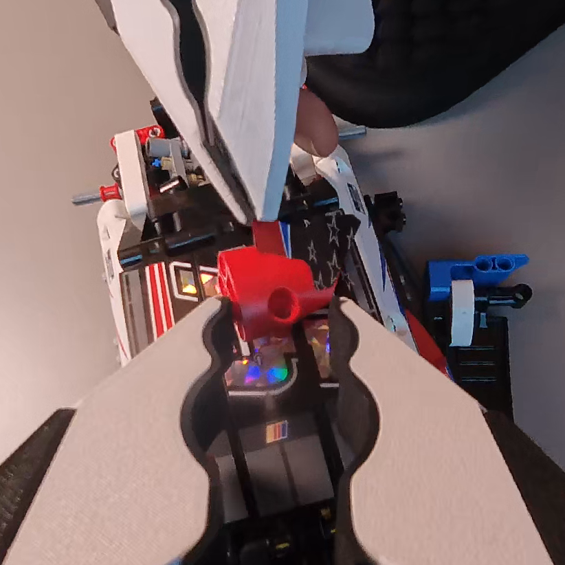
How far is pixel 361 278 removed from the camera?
0.16m

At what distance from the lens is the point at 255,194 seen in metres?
0.14

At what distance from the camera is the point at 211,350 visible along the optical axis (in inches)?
4.32

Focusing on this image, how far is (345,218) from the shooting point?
0.17m

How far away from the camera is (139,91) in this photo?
0.30m

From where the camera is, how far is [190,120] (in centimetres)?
14.0

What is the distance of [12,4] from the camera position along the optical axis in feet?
1.11
